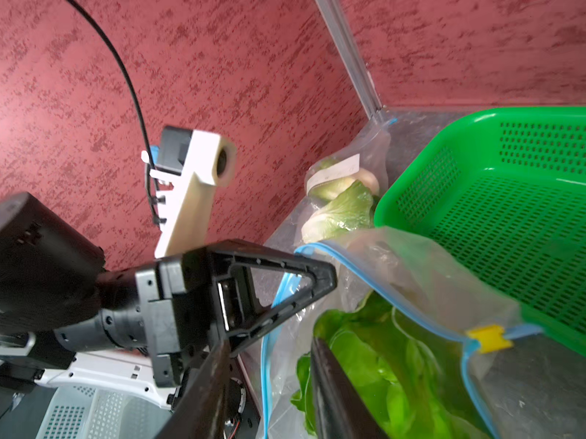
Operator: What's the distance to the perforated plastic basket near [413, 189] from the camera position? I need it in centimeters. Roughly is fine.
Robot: roughly 45 centimeters
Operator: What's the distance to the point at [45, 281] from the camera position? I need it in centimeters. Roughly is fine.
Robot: roughly 13 centimeters
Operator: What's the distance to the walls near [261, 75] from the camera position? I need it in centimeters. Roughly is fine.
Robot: roughly 61 centimeters
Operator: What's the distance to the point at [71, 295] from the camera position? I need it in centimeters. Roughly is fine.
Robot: roughly 14 centimeters
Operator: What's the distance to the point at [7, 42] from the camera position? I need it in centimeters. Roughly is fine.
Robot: roughly 36 centimeters
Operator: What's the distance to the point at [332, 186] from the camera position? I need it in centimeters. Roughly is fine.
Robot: roughly 53 centimeters
